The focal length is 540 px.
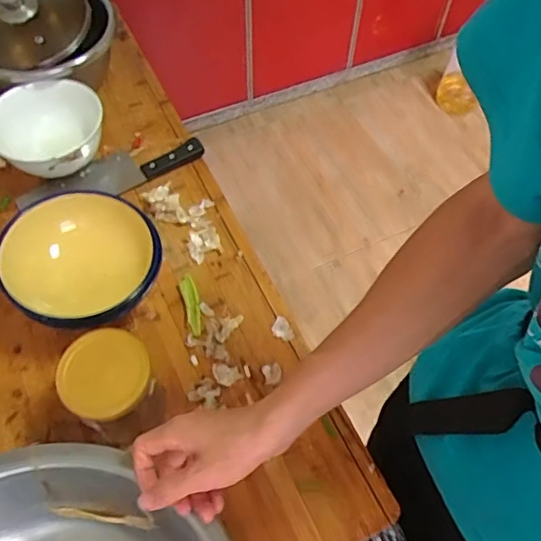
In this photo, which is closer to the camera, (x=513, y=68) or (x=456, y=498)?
(x=513, y=68)

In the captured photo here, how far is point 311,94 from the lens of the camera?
5.960 feet

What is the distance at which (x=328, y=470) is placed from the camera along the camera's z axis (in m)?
0.598

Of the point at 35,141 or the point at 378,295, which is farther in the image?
the point at 35,141

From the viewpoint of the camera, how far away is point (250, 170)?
173.8 cm

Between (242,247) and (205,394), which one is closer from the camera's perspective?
(205,394)

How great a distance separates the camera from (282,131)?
1.772m

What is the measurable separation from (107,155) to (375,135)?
3.854 ft

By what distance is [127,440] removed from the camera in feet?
2.005

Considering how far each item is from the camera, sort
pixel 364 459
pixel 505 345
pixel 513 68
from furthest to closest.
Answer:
pixel 364 459
pixel 505 345
pixel 513 68

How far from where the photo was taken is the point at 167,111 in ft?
2.893

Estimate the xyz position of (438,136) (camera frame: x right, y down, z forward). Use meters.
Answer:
(0.539, -0.428, 1.707)

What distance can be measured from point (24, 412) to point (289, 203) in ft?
3.883

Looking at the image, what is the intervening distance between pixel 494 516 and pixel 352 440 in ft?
0.596

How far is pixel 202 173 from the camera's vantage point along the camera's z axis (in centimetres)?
81.2

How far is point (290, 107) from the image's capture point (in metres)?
1.783

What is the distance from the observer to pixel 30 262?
631 mm

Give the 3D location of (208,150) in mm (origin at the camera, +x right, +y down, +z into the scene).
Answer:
(-199, -389, 1749)

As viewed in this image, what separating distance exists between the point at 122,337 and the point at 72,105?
409mm

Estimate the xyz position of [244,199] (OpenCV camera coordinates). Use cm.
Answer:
(-8.2, -22.3, 169.7)

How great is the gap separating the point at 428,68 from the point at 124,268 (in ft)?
5.269

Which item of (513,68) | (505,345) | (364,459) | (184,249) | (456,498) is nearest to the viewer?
(513,68)

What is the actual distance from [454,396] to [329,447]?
0.562 feet
